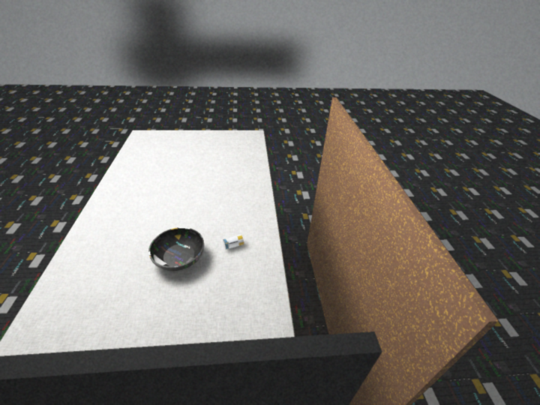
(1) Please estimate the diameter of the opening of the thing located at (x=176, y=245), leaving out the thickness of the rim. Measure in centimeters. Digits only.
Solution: 15.1
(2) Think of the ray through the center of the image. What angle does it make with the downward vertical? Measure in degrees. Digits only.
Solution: 51
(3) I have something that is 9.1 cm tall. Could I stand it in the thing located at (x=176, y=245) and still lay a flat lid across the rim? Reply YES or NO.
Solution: NO
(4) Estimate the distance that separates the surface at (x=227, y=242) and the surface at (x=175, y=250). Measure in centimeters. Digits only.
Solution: 16.4
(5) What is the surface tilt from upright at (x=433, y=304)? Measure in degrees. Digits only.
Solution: 0
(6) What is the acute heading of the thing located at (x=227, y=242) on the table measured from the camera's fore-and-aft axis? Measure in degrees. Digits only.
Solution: 65
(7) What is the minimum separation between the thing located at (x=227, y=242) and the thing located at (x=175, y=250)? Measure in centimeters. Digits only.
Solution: 6.0
